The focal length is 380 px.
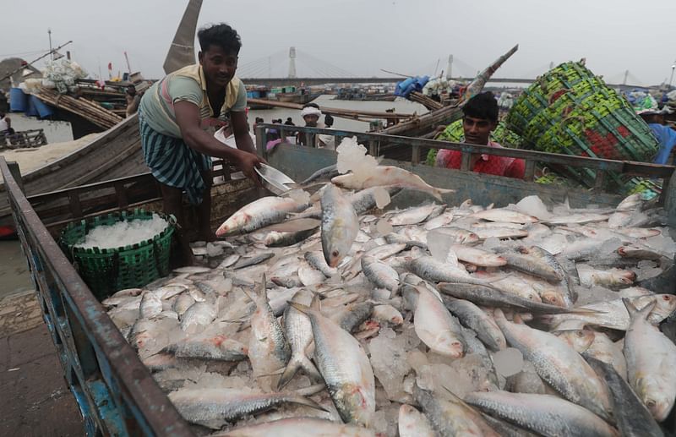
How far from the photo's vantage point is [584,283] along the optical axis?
7.86 ft

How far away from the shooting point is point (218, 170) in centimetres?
497

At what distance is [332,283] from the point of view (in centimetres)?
267

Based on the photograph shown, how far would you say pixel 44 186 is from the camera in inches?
274

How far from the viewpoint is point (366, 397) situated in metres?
1.53

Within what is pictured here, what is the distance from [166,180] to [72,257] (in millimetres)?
1137

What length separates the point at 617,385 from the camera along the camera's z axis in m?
1.52

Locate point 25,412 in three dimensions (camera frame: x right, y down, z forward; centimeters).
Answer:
(-230, 143, 277)

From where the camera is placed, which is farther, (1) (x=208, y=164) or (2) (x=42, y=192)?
(2) (x=42, y=192)

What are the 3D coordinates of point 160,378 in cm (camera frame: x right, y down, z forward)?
(-89, 80, 188)

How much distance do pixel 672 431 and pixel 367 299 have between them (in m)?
1.43

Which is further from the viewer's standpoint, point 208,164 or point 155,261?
point 208,164

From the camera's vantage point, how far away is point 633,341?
1.73 meters

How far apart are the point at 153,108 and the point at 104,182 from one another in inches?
35.6

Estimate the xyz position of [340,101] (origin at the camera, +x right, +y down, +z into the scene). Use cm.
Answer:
(43, -2373, 7581)

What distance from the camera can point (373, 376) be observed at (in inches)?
66.9

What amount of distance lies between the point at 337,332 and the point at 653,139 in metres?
4.74

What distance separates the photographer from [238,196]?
5086 mm

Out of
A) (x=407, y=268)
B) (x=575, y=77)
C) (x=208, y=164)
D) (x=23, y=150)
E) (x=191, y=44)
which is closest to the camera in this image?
(x=407, y=268)

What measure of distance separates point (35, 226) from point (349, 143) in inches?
73.3

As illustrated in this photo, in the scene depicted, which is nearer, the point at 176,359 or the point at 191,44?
the point at 176,359

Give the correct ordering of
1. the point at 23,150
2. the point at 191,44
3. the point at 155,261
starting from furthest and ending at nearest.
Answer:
the point at 23,150, the point at 191,44, the point at 155,261

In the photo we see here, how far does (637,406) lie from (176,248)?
390 centimetres
